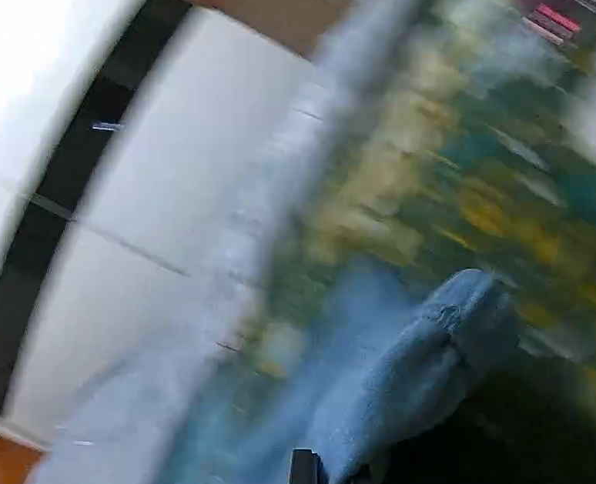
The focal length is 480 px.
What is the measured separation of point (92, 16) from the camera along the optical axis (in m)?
1.737

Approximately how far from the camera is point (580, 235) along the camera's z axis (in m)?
0.177

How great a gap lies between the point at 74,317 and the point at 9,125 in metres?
0.910

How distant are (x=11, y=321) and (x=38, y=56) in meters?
1.177

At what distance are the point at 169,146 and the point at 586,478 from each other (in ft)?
6.347

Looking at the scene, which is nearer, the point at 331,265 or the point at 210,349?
the point at 331,265

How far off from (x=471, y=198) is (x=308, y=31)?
3319 mm

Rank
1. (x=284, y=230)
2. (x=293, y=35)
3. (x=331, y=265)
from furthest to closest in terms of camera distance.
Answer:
(x=293, y=35) > (x=284, y=230) > (x=331, y=265)

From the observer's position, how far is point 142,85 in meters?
1.827

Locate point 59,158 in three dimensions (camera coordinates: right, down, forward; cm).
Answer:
(-99.6, -39.2, 180.7)

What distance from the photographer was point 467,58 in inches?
16.14

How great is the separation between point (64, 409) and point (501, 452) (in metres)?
2.251

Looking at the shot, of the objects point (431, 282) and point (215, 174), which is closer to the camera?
point (431, 282)

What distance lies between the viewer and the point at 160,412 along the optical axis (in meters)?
0.708

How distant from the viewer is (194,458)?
0.590 metres

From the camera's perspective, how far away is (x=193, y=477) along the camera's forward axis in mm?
550

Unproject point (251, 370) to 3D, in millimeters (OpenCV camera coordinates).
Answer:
(-55, 149, 536)

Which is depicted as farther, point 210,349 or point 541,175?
point 210,349

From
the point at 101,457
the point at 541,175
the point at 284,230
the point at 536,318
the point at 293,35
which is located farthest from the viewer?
the point at 293,35

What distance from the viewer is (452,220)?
28.4 cm

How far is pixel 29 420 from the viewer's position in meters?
1.921

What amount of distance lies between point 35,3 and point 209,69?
892 mm

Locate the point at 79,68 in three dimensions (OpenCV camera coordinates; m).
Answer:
(-0.910, -0.776, 1.764)
